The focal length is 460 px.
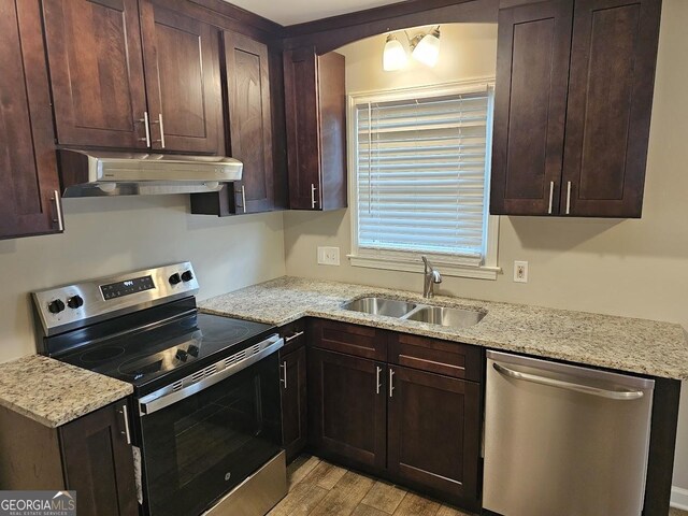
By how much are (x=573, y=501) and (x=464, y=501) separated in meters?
0.51

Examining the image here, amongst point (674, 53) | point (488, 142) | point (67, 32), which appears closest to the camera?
point (67, 32)

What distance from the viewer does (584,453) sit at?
186 cm

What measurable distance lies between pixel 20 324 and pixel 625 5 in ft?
8.99

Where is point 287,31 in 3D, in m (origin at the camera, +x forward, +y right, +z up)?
(2.71, -0.33, 1.33)

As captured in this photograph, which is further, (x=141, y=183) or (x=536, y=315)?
(x=536, y=315)

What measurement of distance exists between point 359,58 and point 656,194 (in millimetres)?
1774

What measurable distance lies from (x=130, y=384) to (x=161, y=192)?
86cm

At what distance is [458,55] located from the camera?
2496 millimetres

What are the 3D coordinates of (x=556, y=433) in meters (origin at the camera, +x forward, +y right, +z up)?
(1.90, 0.87, -0.72)

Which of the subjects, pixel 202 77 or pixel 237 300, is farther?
pixel 237 300

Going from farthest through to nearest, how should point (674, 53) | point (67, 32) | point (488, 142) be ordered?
1. point (488, 142)
2. point (674, 53)
3. point (67, 32)

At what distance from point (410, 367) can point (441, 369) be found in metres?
0.16

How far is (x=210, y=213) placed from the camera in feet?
8.19

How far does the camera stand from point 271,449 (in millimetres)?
2277

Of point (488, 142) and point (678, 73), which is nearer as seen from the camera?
point (678, 73)

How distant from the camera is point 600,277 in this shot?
2.29 meters

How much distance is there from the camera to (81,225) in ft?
6.80

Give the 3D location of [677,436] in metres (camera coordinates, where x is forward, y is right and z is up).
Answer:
(2.23, 1.61, -0.87)

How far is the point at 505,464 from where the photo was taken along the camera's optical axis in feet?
6.72

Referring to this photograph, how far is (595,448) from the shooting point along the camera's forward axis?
6.03ft

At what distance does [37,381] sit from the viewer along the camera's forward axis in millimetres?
1683

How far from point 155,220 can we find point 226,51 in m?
0.94
